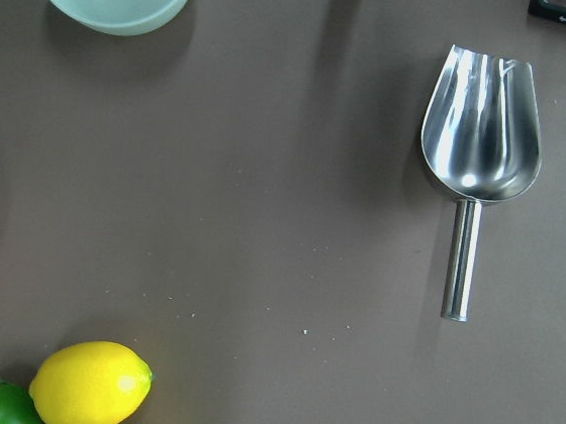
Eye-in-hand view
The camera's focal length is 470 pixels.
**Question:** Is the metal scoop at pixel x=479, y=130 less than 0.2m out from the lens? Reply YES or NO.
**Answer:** NO

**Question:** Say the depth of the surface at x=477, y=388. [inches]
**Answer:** 15.7in

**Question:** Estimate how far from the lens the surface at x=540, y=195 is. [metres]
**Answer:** 0.415m

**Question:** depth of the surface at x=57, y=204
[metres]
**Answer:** 0.406m

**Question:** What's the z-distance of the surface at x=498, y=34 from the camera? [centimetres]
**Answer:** 42.7cm

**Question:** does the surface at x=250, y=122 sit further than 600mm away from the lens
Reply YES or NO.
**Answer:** NO

